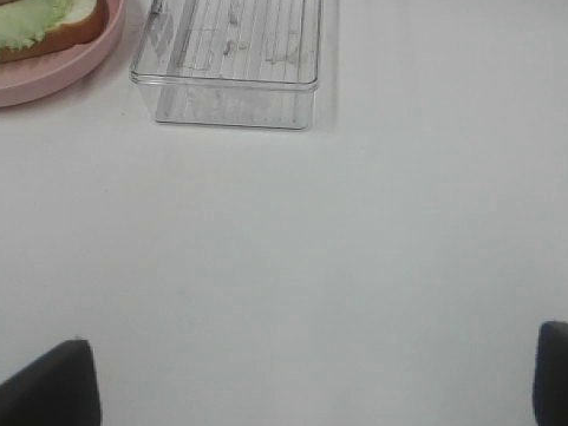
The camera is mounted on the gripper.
Question: I need the actual distance from the surface at [411, 407] to the surface at [398, 323], not the on-screen one.
Answer: 50 mm

Question: Estimate, in the real 3D scene, the distance from the surface at [143, 11] to the surface at [197, 238].
Answer: 250 mm

Question: How far away from the viewer does the surface at [197, 238] sit?
Answer: 391 mm

